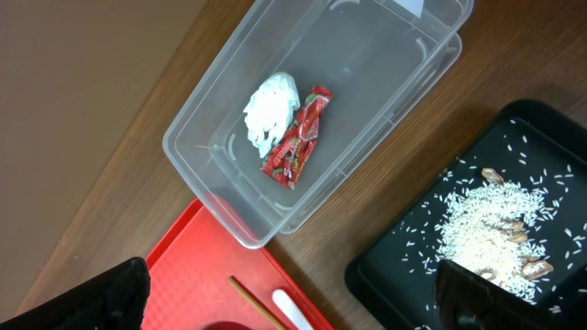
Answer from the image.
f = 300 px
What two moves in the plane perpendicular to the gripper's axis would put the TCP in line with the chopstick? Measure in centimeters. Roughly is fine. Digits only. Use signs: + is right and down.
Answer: [-8, 27]
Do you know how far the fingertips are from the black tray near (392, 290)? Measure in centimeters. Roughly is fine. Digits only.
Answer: 31
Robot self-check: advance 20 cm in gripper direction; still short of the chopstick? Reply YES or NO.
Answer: YES
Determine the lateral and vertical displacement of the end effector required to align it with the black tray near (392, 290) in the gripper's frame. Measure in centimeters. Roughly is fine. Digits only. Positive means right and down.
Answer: [12, 21]
